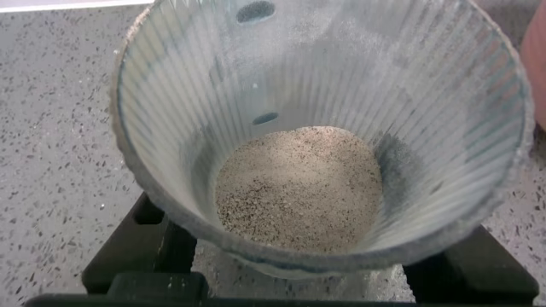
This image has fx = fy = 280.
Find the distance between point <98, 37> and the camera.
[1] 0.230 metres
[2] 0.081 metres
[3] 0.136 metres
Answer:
1
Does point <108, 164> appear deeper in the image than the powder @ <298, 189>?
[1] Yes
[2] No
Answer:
1
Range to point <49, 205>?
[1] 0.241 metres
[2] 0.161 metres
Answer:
2
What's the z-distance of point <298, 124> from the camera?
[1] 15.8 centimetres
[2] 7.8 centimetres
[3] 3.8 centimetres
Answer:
1
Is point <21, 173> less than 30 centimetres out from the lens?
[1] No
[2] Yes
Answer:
2
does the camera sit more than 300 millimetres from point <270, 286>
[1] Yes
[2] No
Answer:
2
